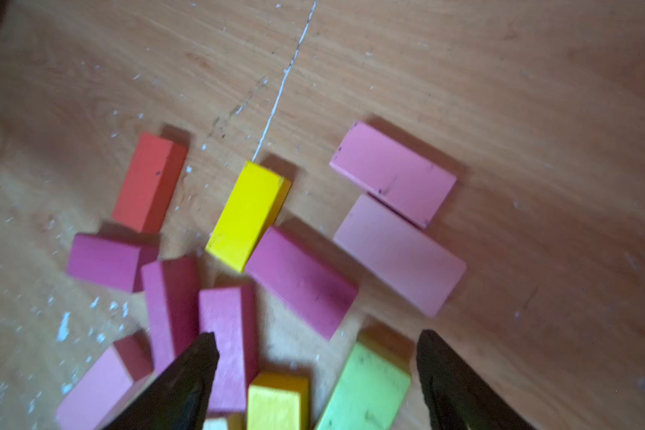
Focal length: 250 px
Question: need the TCP aimed at the light pink block located at (402, 179), camera frame up or down?
Answer: Up

Question: Tell me the sideways offset of the magenta block located at (225, 304) relative to the end effector. Measure in millimetres. A rough figure will do.
Answer: 55 millimetres left

Question: How far is the pale pink block located at (402, 256) displaced vertically from the end effector's aim, in the end effector frame? Measure in millimetres. A rough figure will do.
Answer: 5 millimetres up

Question: left shift needed to align gripper with the pale pink block located at (402, 256)? (Y/N)
Answer: N

Question: How much lateral travel brings the tool tip in line with the light pink block located at (402, 179)? Measure in millimetres. A rough figure will do.
Answer: 44 millimetres right

Question: Advance the TCP 20 millimetres along its approach direction: would it remain short of the magenta block located at (225, 304)? (Y/N)
Answer: Y

